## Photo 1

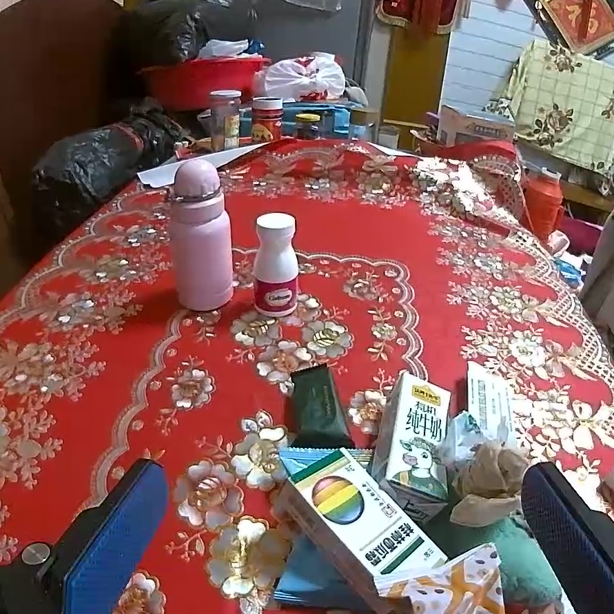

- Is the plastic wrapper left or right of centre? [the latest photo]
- Left.
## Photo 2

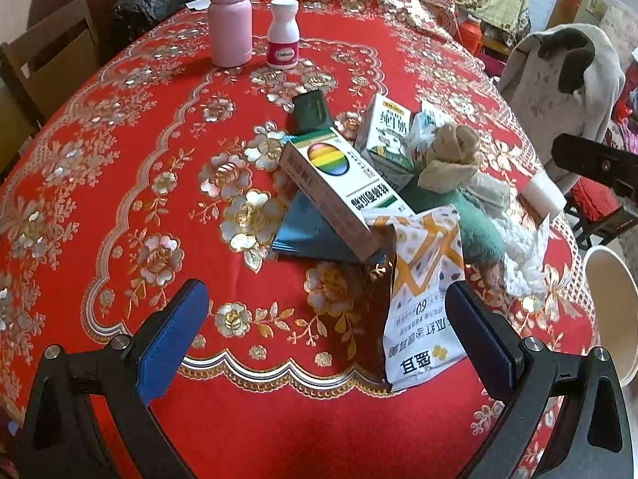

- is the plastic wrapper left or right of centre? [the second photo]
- Right.
